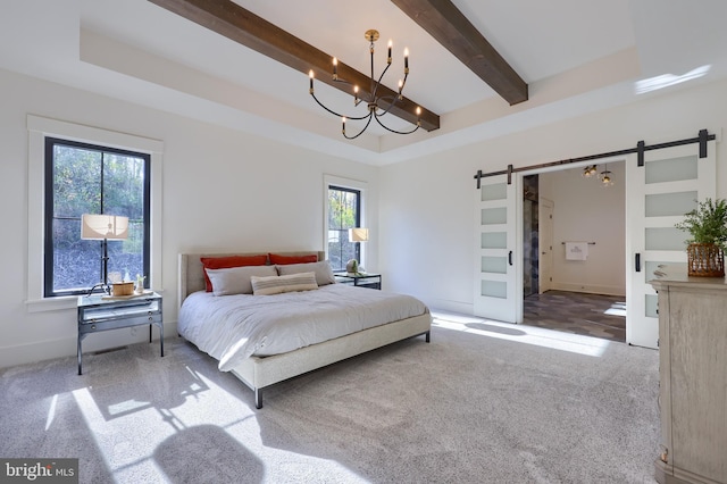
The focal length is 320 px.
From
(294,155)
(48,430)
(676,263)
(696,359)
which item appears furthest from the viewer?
(294,155)

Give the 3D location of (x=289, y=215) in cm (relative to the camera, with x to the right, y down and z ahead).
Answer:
(-116, -42, 498)

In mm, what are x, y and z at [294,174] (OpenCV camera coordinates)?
(-1090, -1072, 5051)

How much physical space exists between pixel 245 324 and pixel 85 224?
187 centimetres

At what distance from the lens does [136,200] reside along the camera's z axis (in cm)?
369

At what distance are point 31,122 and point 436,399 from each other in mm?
4376

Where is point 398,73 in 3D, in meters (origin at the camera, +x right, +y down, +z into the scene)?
(0.38, -1.86, 3.52)

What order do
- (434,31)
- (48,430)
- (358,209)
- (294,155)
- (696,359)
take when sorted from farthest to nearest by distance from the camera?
1. (358,209)
2. (294,155)
3. (434,31)
4. (48,430)
5. (696,359)

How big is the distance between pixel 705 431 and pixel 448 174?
438cm

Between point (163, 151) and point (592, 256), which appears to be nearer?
point (163, 151)

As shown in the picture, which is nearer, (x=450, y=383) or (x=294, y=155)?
(x=450, y=383)

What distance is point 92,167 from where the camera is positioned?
342 centimetres

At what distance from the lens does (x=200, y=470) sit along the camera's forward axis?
162cm

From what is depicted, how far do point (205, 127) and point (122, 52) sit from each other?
122cm

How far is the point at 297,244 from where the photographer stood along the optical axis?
508 cm

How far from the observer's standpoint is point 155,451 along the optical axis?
177 centimetres

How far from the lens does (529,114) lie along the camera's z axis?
394 centimetres

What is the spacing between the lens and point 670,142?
3350 millimetres

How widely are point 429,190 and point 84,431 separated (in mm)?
5087

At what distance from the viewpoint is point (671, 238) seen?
337 cm

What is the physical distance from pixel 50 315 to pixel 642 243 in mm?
6220

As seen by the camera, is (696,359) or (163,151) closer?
(696,359)

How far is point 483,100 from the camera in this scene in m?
4.18
